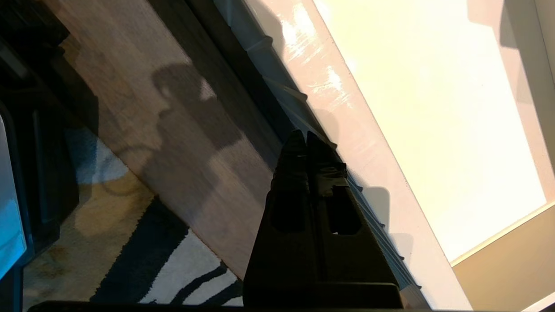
Prompt: Could you figure out which of the point at x=385, y=32 and the drawer near x=362, y=144 is farther away?
Response: The point at x=385, y=32

Prompt: In this photo, does the point at x=152, y=63 lie less than 200 millimetres from the point the shot was taken from?
Response: No

Prompt: Say the depth of the point at x=543, y=299.
Response: 239 millimetres

Prompt: Depth estimate for the point at x=519, y=83, please.
Response: 245 millimetres

Prompt: Given the point at x=473, y=34 and the point at x=133, y=149, return the one closer to the camera.
Response: The point at x=473, y=34

Prompt: How far is the point at x=207, y=194 from me, looking through this camera?
Response: 554 millimetres

